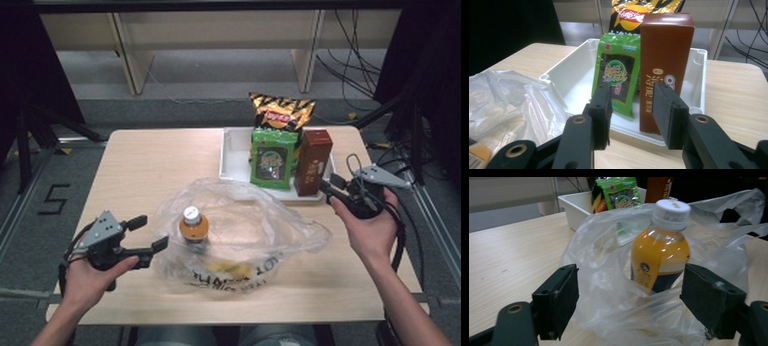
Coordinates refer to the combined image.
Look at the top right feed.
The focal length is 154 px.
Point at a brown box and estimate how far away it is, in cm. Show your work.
Pixel: (666, 60)
Endpoints: (639, 72), (684, 74)
Apparent size = √((684 - 639)² + (74 - 72)²) = 45 px
Real size ≈ 5.2 cm
Depth = focal length × real size / apparent size = 154 × 5.2 / 45 = 17.8 cm
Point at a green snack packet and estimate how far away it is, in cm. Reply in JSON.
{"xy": [619, 81], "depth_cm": 29.8}
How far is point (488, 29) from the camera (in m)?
1.14
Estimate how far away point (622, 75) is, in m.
0.29
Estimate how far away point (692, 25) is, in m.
0.15
